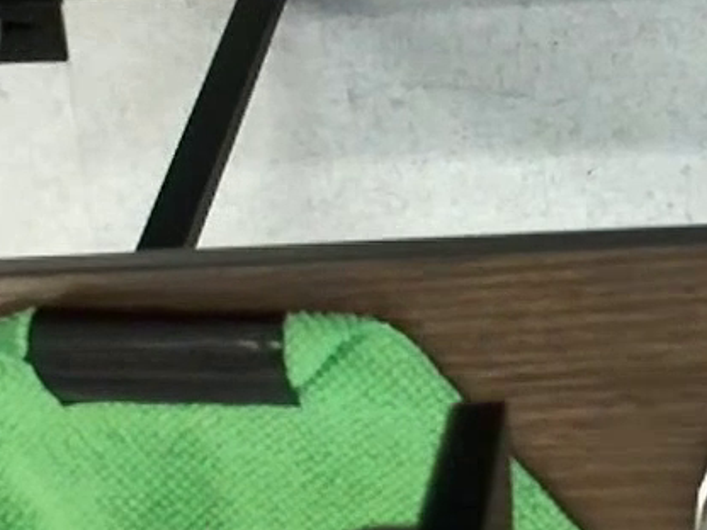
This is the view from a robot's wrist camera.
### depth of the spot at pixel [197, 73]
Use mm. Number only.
1044

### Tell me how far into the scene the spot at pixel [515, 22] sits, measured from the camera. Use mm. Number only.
947

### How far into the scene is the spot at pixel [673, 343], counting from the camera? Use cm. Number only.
22.8

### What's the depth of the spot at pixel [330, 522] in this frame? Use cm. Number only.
25.7

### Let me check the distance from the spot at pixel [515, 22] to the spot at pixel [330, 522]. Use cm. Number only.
74.0

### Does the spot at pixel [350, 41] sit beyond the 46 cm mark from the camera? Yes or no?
yes

